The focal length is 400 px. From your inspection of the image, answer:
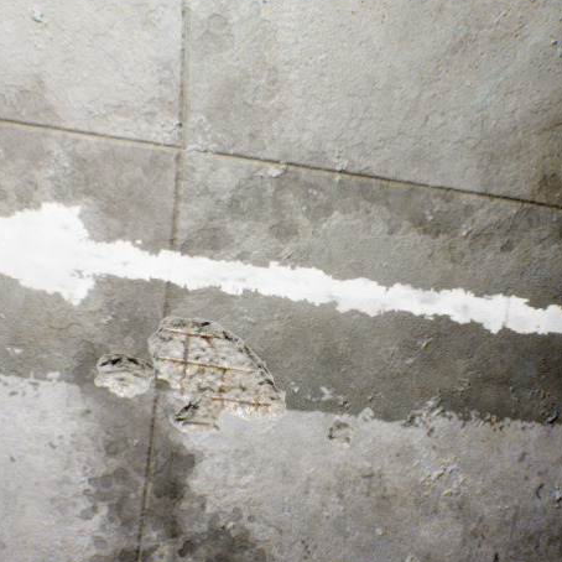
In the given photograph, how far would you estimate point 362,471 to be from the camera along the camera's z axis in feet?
5.45

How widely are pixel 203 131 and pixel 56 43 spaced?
1.83ft

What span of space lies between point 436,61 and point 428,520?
1835 millimetres

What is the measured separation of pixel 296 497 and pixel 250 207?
1232 mm

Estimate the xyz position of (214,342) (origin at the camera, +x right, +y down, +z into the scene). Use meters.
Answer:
(-0.27, 0.25, 1.62)

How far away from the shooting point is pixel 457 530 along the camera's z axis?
1685mm

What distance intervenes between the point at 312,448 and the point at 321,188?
108 centimetres

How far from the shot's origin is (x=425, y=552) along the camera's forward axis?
5.51 feet

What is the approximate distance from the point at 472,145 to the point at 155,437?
1.71 m

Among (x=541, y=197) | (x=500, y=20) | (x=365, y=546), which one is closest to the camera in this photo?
(x=500, y=20)

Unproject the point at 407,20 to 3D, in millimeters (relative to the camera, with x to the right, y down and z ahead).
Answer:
(425, -864, 1347)

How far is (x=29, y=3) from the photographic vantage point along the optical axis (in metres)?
1.38

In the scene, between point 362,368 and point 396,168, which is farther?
point 362,368

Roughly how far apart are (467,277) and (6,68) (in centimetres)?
188

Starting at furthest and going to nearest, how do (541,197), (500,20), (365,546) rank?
(365,546) → (541,197) → (500,20)

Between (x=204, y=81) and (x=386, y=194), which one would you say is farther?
(x=386, y=194)

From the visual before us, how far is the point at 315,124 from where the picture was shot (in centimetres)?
148

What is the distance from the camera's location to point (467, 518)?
1686 mm

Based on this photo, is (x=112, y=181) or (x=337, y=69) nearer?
(x=337, y=69)

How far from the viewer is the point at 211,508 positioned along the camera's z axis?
1.66m

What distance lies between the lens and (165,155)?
1.53 metres

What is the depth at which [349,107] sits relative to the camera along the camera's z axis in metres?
1.46

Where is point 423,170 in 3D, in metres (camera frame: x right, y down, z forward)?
(0.55, -0.42, 1.52)
